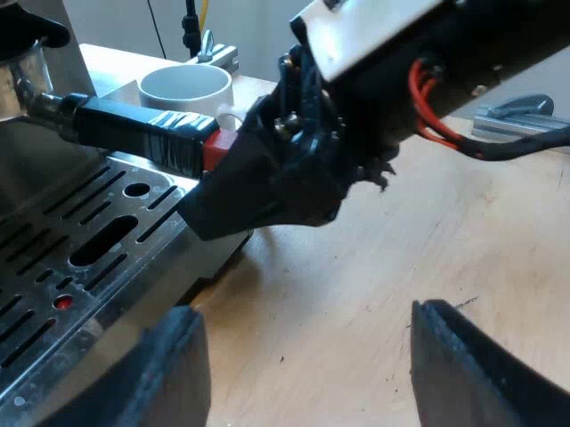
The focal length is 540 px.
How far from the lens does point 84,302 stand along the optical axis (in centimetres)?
31.1

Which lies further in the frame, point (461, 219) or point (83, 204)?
point (461, 219)

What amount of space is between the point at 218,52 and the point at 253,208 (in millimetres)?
492

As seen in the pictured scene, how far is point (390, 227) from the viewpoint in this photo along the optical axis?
1.507 feet

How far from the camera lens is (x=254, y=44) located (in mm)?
988

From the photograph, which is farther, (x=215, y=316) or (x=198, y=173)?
(x=215, y=316)

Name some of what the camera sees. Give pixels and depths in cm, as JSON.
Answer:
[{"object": "espresso machine", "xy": [36, 107], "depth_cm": 30.4}, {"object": "white mug", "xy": [185, 84], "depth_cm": 50.4}, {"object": "metal clamp", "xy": [526, 115], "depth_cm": 58.7}, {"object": "wooden tabletop", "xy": [384, 257], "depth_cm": 42.8}]

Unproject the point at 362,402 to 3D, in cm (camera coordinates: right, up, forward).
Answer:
(4.2, -10.4, 32.2)

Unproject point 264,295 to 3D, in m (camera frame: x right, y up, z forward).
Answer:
(-0.020, -0.050, 0.394)

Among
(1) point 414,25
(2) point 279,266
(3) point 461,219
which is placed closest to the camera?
(1) point 414,25

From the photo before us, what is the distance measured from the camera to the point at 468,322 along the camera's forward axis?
4.07 inches

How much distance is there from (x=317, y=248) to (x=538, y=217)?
0.644ft

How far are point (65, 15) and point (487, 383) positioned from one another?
0.40 metres

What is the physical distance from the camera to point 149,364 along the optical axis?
9.1 centimetres

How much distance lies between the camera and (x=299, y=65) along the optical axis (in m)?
0.24

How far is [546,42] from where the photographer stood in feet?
0.66

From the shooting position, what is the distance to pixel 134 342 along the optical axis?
32.4 centimetres

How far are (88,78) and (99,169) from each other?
0.232 feet
